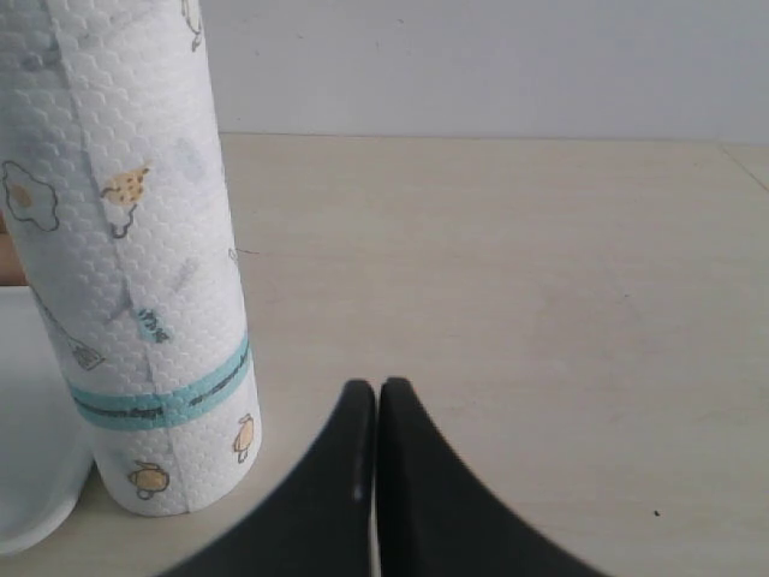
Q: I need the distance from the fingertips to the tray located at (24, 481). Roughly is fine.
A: Distance is 263 millimetres.
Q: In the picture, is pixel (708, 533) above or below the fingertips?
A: Pixel (708, 533) appears below the fingertips in the picture.
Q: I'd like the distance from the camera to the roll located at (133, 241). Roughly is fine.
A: The camera is 210 millimetres from the roll located at (133, 241).
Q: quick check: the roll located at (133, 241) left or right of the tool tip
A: Confirmed: left.
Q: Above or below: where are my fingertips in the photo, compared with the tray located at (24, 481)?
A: In the photo, the fingertips are above the tray located at (24, 481).
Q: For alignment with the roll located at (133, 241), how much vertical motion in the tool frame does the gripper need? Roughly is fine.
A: 6 millimetres up in the tool frame.
